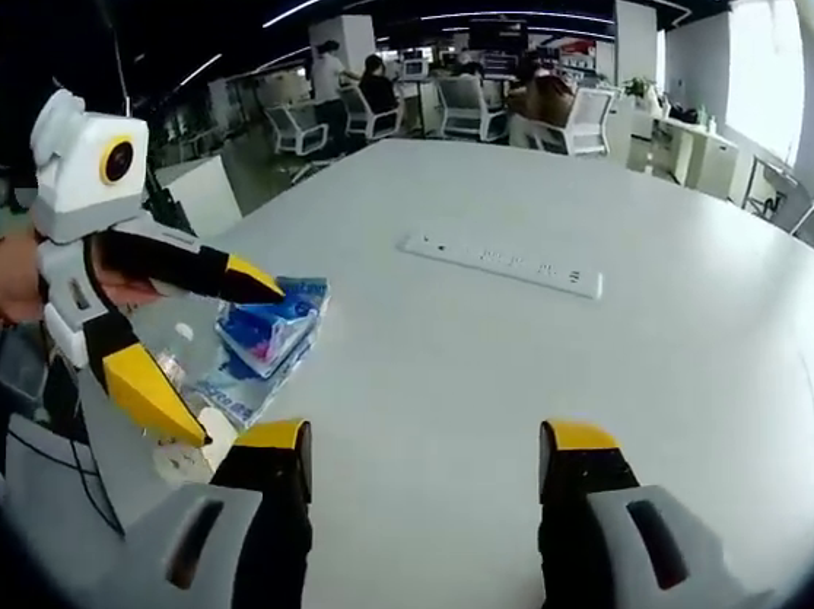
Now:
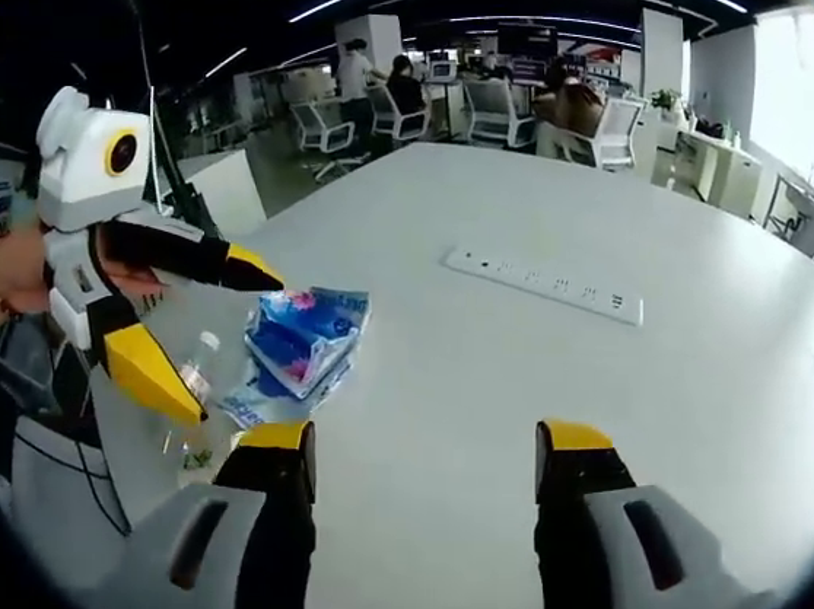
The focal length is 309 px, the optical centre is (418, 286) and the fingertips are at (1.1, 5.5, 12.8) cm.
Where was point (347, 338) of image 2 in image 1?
[307, 319]
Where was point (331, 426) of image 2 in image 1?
[309, 413]
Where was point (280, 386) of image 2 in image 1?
[247, 368]
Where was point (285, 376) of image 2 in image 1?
[251, 358]
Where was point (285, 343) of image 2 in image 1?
[251, 328]
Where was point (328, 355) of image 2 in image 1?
[289, 336]
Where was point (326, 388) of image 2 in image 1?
[287, 367]
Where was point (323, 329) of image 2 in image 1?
[284, 312]
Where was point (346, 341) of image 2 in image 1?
[305, 322]
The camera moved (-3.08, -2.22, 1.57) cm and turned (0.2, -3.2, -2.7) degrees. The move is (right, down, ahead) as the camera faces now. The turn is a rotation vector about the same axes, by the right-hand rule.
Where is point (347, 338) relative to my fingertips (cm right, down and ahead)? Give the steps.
In image 1: (307, 319)
Lens distortion: small
Without the rotation = (307, 319) rotated by (-0.2, 3.2, 2.7) degrees = (325, 315)
Shift in y = 315 - 338 = -23 px
Pixels from centre = 315 - 286 = 29 px
Depth = (focal length × move down - pixels from centre × move ahead) / shift = (309 × (-2.22) - 29 × 1.57) / (-23) = (-685.98 - 45.53) / (-23) = -731.51 / (-23) = 31.8 cm
Right of the camera ≈ -7.5 cm
Down from the camera ≈ 5.6 cm
Offset = (right, down, depth) - fingertips = (-7.5, 5.6, 31.8) - (1.1, 5.5, 12.8) = (-8.6, 0.1, 19.0) cm
Would closing now pinch that exact spot? no
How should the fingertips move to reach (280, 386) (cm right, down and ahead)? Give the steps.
In image 1: (247, 368)
Lens distortion: large, but it has little effect on this depth
Without the rotation = (247, 368) rotated by (-0.2, 3.2, 2.7) degrees = (265, 359)
Shift in y = 359 - 386 = -27 px
Pixels from centre = 359 - 286 = 73 px
Depth = (focal length × move down - pixels from centre × move ahead) / shift = (309 × (-2.22) - 73 × 1.57) / (-27) = (-685.98 - 114.61) / (-27) = -800.59 / (-27) = 29.7 cm
Right of the camera ≈ -14.9 cm
Down from the camera ≈ 10.9 cm
Offset = (right, down, depth) - fingertips = (-14.9, 10.9, 29.7) - (1.1, 5.5, 12.8) = (-16.0, 5.4, 16.9) cm
Would closing now pinch that exact spot? no
